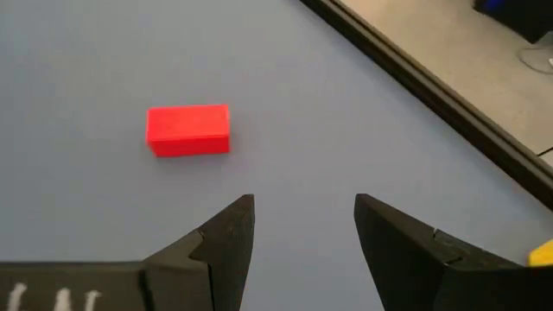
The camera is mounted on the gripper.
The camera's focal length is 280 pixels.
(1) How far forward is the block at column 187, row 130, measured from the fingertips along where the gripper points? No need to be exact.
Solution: Estimated 11 cm.
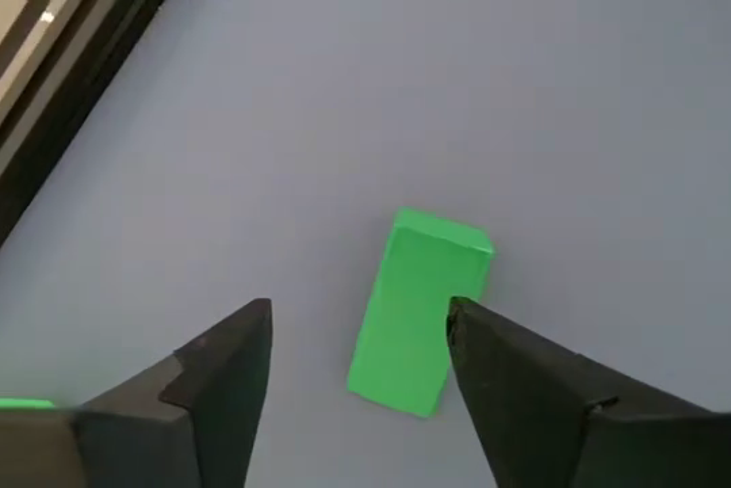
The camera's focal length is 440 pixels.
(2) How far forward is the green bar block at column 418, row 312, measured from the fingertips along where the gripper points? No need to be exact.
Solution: Estimated 2 cm.
